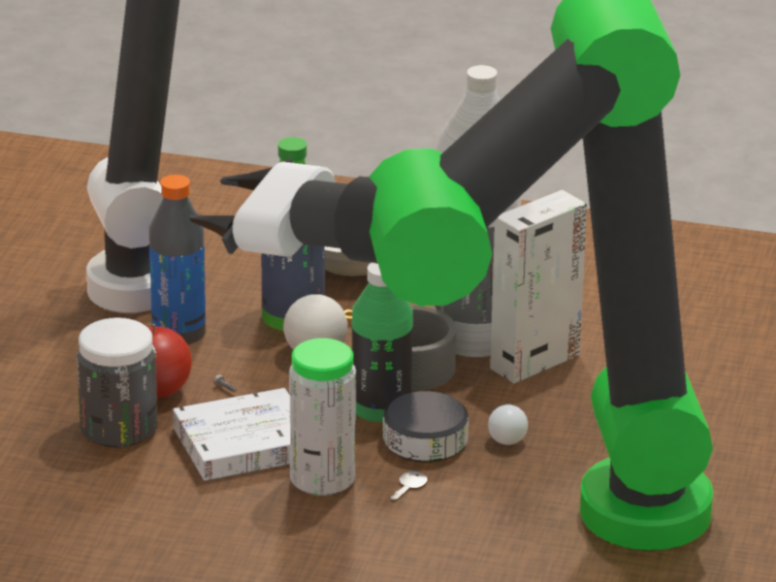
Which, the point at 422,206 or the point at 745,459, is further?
the point at 745,459

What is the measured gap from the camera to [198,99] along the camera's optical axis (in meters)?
5.751

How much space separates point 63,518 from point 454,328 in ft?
1.571

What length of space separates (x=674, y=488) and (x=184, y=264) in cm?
60.5

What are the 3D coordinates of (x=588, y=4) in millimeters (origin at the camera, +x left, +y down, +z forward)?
(-178, -255, 2952)

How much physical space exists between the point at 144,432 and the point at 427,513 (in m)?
0.306

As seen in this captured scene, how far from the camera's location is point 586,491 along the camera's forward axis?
125.96 inches

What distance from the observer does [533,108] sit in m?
2.875

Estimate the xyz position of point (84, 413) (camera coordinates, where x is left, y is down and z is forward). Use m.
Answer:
(0.302, 0.122, 3.311)

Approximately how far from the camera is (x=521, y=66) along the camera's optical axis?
19.274ft

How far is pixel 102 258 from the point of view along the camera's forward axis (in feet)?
11.739

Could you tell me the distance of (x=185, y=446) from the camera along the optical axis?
331.7cm

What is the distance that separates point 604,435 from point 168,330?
0.502 m

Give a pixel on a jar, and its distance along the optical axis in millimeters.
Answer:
[322, 417], 3197 millimeters

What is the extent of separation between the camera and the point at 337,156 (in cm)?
557.4

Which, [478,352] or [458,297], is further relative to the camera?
[478,352]

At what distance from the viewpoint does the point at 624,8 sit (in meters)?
2.932

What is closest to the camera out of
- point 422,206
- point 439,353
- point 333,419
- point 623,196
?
point 422,206
